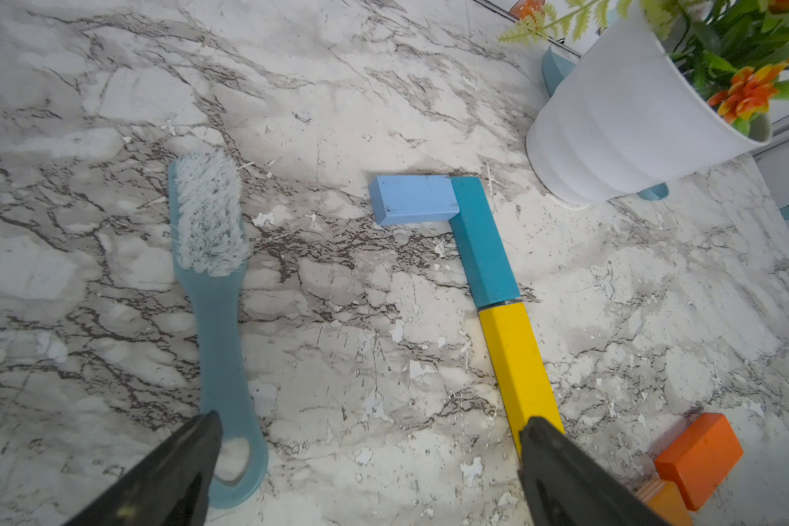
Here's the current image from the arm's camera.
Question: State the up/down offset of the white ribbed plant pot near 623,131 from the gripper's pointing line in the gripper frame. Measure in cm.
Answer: Up by 5.6cm

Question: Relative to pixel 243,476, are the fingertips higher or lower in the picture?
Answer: Higher

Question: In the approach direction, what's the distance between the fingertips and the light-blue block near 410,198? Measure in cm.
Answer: ~14.4cm

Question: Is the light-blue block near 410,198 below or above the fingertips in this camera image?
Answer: Above

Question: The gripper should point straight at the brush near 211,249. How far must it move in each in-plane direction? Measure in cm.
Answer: Left by 7.7cm and up by 1.5cm

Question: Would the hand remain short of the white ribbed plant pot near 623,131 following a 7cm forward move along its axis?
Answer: Yep

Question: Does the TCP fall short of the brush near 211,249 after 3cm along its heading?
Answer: Yep

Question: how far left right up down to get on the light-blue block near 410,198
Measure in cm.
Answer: Right by 3.0cm and up by 1.9cm

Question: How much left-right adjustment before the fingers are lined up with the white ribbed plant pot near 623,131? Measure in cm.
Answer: Right by 18.0cm

